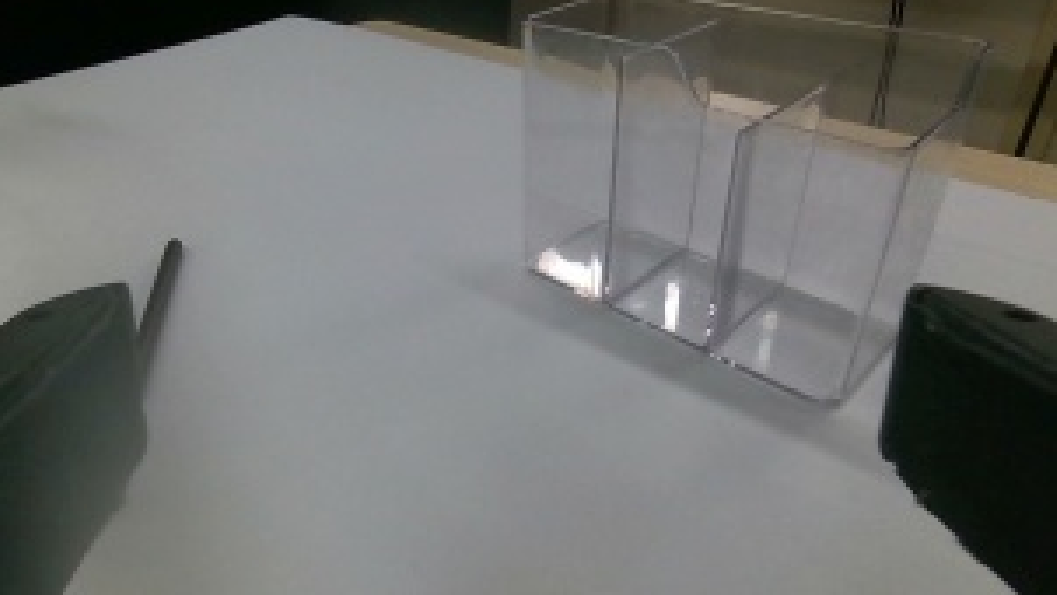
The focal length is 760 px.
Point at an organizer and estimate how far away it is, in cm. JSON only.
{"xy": [743, 131], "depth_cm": 21.3}
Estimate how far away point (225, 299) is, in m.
0.30
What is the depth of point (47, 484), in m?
0.07
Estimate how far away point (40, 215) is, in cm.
37.5
